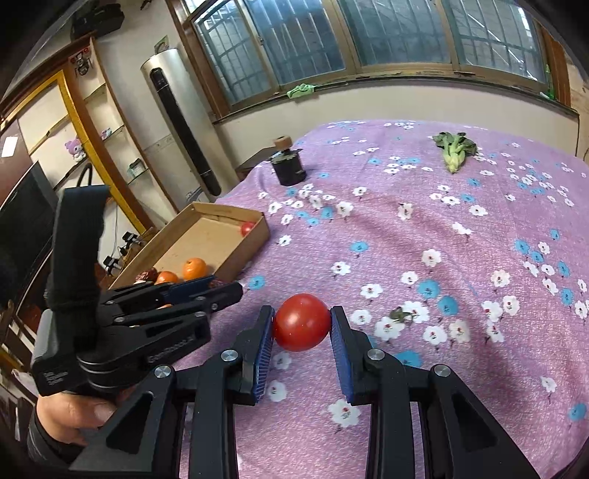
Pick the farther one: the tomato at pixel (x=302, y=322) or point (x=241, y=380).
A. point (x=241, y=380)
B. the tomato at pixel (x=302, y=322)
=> B
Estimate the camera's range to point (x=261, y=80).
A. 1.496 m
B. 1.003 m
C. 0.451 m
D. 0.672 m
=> A
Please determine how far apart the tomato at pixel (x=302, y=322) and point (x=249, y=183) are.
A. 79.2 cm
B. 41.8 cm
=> B
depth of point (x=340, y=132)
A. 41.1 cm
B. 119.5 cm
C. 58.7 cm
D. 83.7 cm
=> C
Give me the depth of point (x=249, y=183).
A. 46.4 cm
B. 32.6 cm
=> A
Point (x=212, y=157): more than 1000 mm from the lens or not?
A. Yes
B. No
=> A
